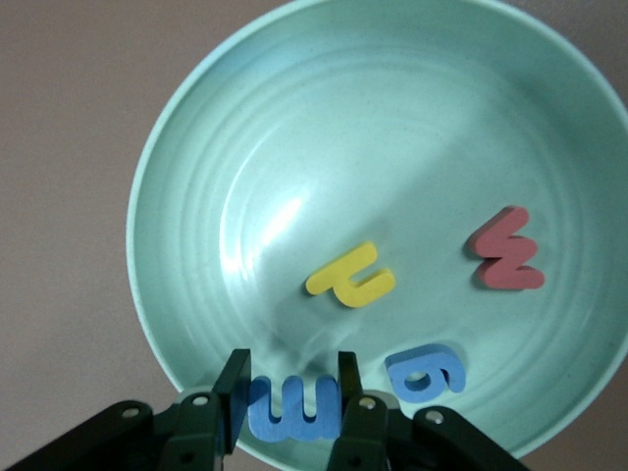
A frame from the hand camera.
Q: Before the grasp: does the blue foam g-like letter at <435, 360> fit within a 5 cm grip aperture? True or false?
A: true
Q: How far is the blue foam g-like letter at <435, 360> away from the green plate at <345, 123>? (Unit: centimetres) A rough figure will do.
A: About 11 cm, straight-line.
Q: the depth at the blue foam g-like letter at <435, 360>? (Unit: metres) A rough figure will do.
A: 0.17 m or so.
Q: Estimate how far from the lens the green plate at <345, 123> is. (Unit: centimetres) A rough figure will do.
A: The green plate at <345, 123> sits about 16 cm away.
